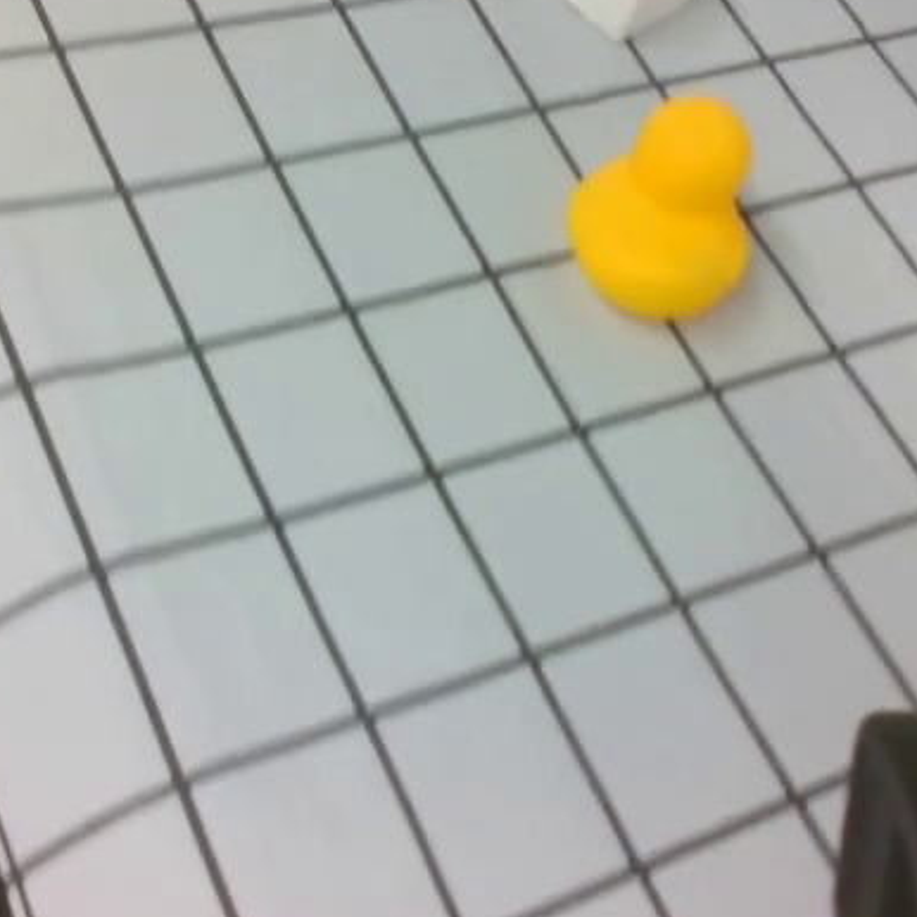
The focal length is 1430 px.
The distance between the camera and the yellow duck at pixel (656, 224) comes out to 14 in.
